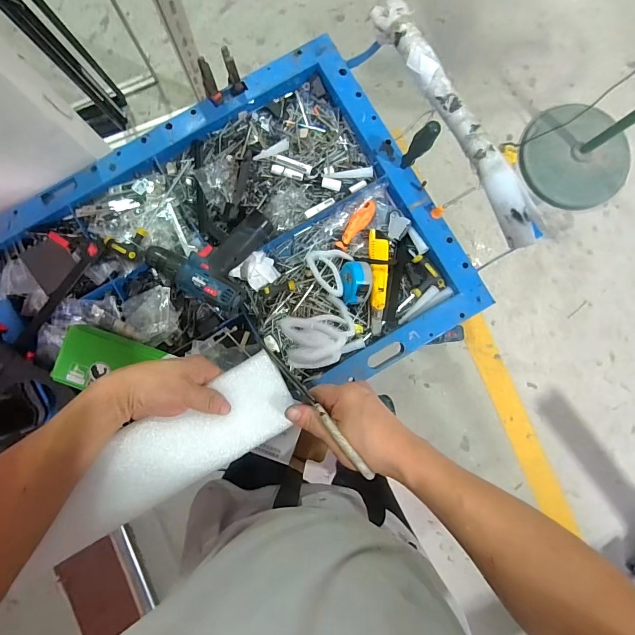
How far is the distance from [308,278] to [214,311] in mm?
180

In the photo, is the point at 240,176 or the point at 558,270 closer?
the point at 240,176

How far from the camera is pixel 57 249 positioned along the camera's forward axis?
63.6 cm

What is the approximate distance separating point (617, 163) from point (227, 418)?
176.9 centimetres

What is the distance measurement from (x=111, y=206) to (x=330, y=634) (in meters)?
0.707

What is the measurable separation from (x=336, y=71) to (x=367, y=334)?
49.2cm

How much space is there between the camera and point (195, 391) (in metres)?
0.396

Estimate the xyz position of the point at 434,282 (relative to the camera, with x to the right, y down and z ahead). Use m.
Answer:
(0.212, -0.064, 0.683)

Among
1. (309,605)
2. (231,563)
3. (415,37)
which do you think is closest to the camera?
(309,605)

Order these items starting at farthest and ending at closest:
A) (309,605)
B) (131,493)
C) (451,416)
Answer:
(451,416), (131,493), (309,605)

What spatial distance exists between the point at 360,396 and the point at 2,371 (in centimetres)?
59.0

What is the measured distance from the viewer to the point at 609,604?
0.280 meters

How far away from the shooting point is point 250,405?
1.377ft

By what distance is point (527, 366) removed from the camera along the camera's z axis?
1.438 meters

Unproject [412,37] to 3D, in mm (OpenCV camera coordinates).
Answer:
(161, -481, 639)

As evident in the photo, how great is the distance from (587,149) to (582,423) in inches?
40.84

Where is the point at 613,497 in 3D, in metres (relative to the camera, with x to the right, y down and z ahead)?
(1.101, 0.670, 1.423)

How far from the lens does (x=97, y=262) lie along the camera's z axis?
640 millimetres

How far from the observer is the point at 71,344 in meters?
0.582

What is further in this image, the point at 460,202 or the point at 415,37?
the point at 460,202

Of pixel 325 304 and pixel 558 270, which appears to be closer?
pixel 325 304

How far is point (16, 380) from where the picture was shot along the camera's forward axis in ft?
1.939

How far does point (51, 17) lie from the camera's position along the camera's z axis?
3.000 ft
